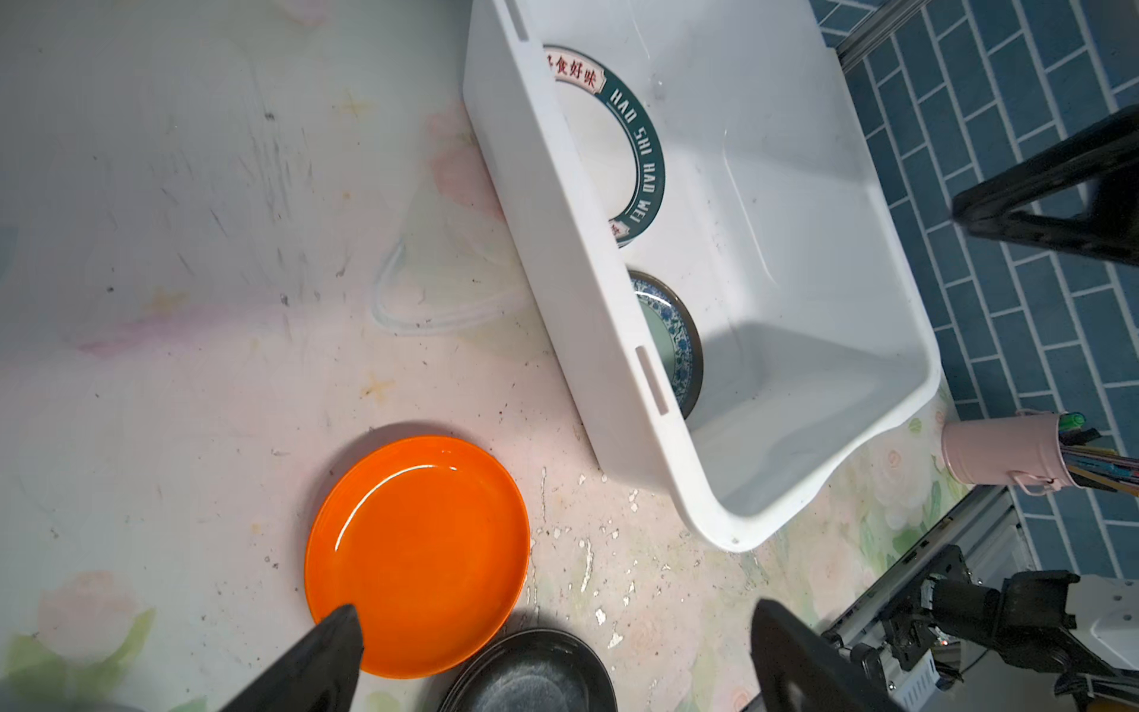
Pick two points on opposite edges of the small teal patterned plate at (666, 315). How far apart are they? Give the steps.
Real size ≈ 12.1 cm
Edges: (652, 277), (697, 397)
Size in pixels = sqrt((697 - 652)^2 + (397 - 277)^2) = 128 px
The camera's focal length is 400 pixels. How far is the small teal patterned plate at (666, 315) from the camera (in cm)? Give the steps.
Depth = focal length * real size / size in pixels = 400 * 12.1 / 128 = 37.8 cm
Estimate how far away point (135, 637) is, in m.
0.228
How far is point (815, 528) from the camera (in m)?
0.466
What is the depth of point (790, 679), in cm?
7.6
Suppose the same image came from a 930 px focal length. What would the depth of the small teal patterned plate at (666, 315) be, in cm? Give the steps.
Depth = focal length * real size / size in pixels = 930 * 12.1 / 128 = 87.9 cm
